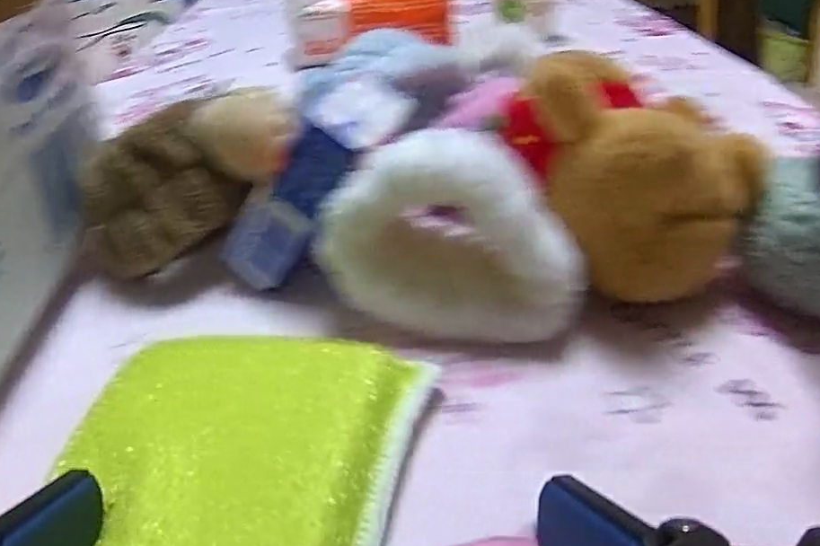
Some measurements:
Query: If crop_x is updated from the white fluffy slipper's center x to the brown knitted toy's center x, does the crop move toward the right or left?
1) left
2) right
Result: 1
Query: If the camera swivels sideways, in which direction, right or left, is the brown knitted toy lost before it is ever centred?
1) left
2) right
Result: 2
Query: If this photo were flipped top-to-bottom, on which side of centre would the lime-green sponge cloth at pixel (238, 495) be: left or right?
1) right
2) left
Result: 2
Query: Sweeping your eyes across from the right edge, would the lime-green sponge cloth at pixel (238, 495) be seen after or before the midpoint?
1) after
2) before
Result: 1
